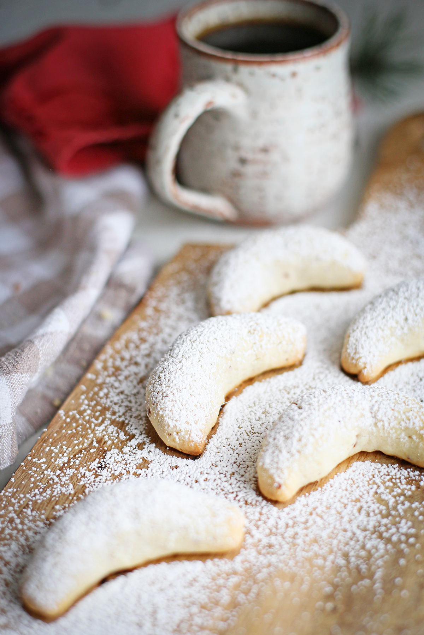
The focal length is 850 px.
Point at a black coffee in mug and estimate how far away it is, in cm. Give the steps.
Position in the image: (263, 37)
Edge pixels: (197, 37), (328, 36)
Size in pixels = sqrt((328 - 197)**2 + (37 - 36)**2) = 131 px
Real size ~ 6.9 cm
Depth = focal length * real size / size in pixels = 850 * 6.9 / 131 = 44.8 cm
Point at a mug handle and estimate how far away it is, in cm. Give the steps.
Position in the image: (174, 138)
Edge pixels: (180, 208), (198, 82)
Size in pixels = sqrt((198 - 180)**2 + (208 - 82)**2) = 127 px
Real size ~ 6.1 cm
Depth = focal length * real size / size in pixels = 850 * 6.1 / 127 = 40.8 cm
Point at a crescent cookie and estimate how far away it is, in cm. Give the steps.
Position in the image: (124, 538)
Edge pixels: (23, 578), (234, 505)
Size in pixels = sqrt((234 - 23)**2 + (578 - 505)**2) = 223 px
Real size ~ 8.2 cm
Depth = focal length * real size / size in pixels = 850 * 8.2 / 223 = 31.3 cm
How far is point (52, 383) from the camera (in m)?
0.383
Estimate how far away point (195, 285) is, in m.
0.422
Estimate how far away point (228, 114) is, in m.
0.418
